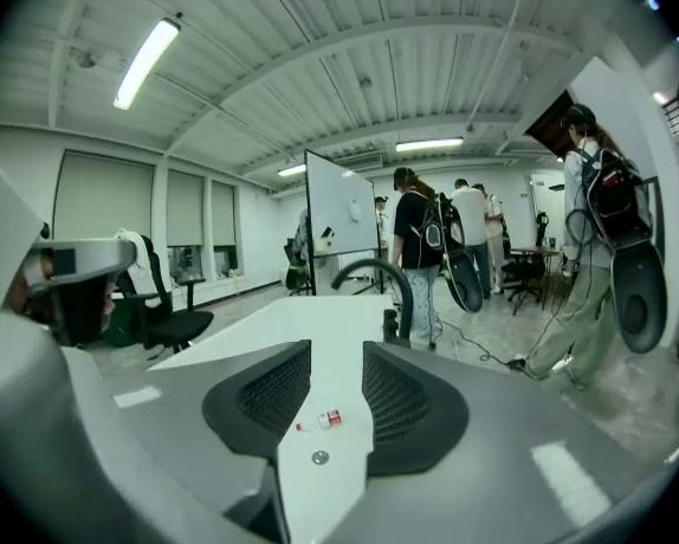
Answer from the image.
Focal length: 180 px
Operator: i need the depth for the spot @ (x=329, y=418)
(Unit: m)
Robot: 0.66 metres
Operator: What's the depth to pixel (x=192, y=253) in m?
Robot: 2.77 metres
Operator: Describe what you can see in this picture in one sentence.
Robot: Beyond a gripper with dark textured pads and a small red-and-white item, several people, some wearing backpack-like gear, stand in a bright office with a whiteboard, office chairs and window blinds.
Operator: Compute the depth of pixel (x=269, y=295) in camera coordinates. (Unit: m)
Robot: 3.58 metres
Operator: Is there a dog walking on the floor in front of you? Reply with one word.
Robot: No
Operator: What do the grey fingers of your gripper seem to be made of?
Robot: Smooth plastic
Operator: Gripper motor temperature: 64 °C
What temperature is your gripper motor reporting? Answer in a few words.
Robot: 64 °C
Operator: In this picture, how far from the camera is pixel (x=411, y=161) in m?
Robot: 3.22 metres
